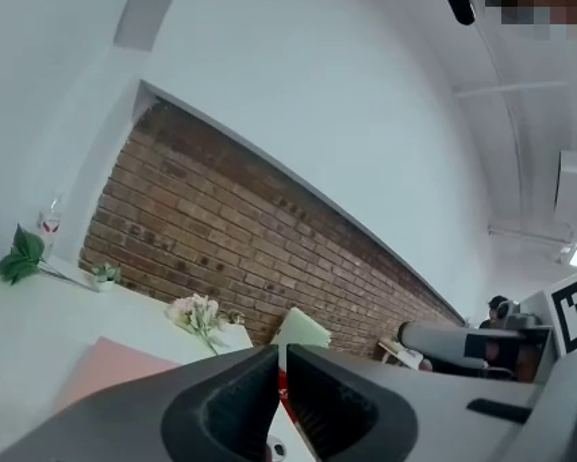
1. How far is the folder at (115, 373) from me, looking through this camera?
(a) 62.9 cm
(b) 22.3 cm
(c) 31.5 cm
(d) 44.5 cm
b
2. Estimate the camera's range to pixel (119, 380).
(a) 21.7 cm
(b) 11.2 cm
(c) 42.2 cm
a
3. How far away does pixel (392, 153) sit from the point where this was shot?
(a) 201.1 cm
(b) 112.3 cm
b
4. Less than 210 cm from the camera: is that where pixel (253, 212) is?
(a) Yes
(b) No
a
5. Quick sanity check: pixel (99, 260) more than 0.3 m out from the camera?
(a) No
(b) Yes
b
